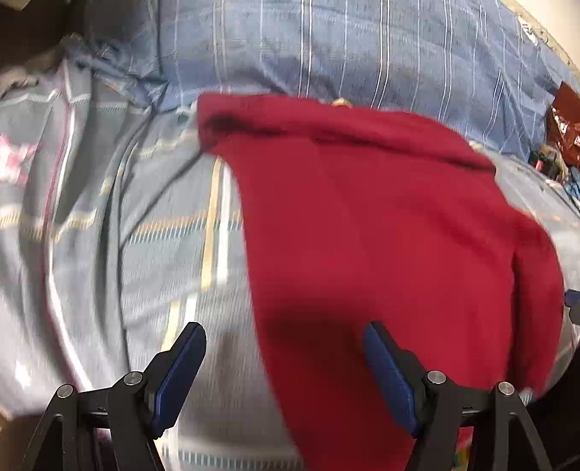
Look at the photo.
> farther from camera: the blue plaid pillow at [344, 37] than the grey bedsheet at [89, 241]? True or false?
True.
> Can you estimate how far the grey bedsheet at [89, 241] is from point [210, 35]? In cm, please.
The real-world distance between point [210, 35] and the grey bedsheet at [89, 241] is approximately 42.3 centimeters.
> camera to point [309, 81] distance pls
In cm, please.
Point [309, 81] sits 43.7 centimeters from the camera.
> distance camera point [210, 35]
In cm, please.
Point [210, 35] sits 36.7 centimeters from the camera.
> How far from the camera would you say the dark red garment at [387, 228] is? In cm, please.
The scene depth at the dark red garment at [387, 228] is 22.0 centimeters.
